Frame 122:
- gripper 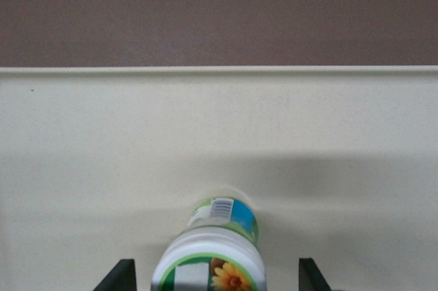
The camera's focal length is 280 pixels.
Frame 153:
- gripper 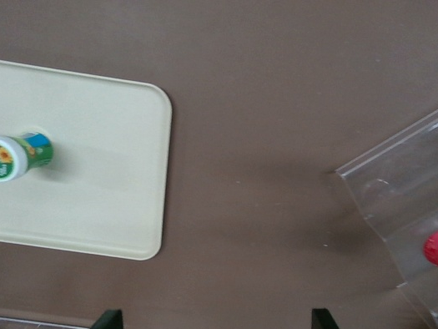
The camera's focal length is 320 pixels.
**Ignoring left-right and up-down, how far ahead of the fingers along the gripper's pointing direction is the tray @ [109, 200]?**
0.335 meters

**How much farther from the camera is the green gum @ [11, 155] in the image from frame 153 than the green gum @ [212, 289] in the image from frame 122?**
0.255 meters

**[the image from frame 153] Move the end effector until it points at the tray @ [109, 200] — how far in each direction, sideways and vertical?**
left 0.189 meters; up 0.011 meters

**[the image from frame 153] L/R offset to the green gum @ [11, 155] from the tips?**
left 0.264 meters

